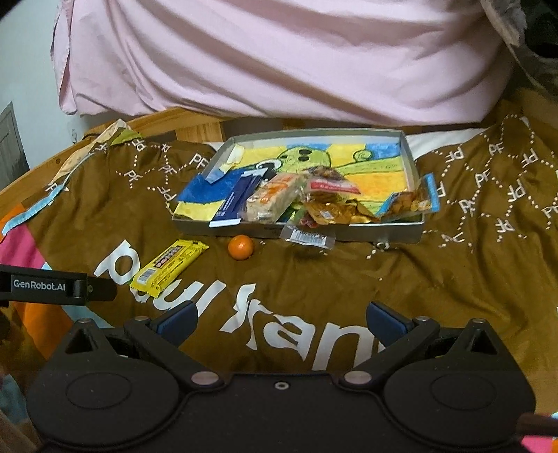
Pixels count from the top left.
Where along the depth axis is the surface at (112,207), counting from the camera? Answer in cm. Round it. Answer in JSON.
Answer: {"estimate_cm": 36}
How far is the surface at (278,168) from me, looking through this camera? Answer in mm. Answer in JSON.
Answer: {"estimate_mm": 458}
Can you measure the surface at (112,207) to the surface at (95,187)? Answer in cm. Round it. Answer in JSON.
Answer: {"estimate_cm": 5}
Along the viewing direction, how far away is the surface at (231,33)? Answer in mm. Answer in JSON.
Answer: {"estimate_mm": 390}
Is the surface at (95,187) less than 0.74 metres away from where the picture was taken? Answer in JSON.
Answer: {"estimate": true}
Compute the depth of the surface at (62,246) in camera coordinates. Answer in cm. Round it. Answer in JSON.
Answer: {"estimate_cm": 27}
